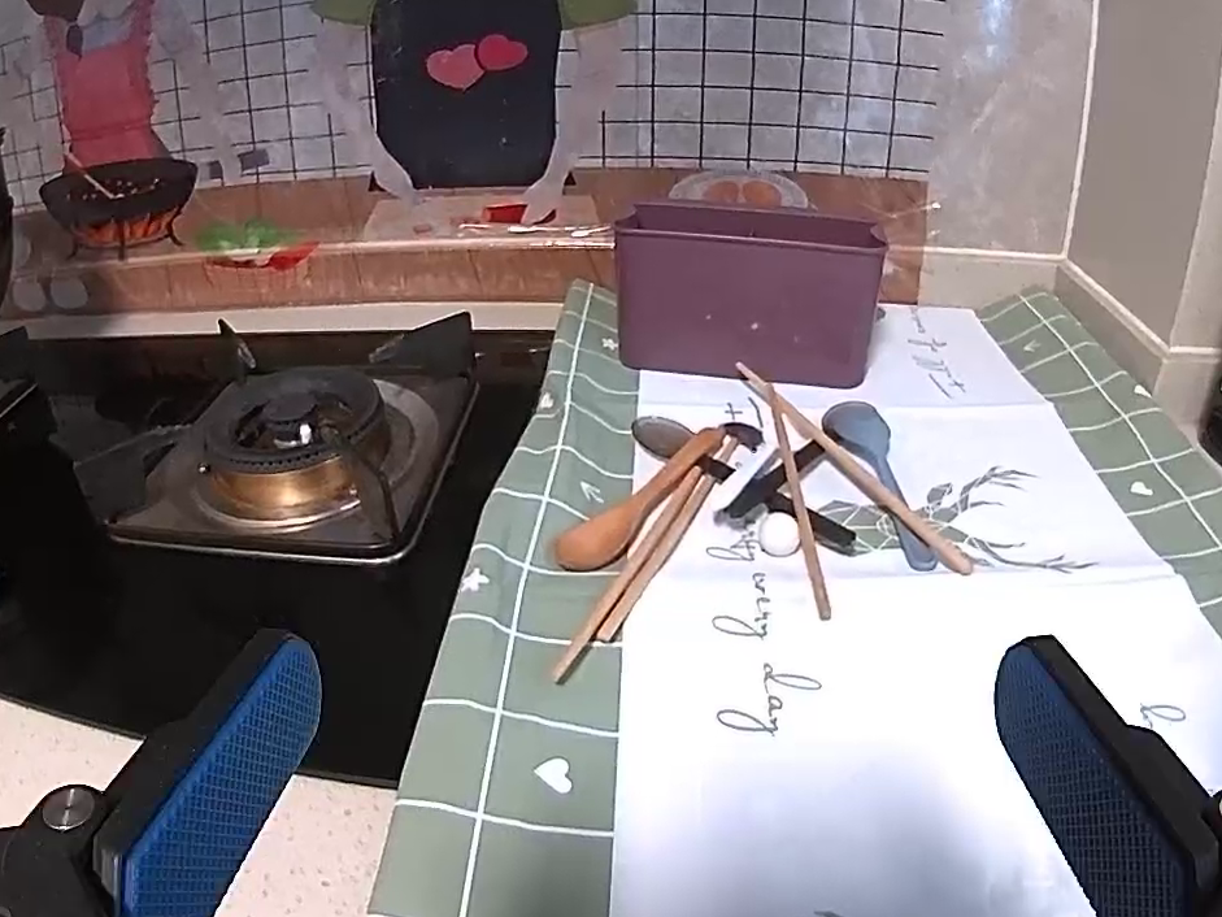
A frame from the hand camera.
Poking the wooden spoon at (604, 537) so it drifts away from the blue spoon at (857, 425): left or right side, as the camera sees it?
right
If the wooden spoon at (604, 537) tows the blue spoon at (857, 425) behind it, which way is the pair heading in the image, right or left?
left
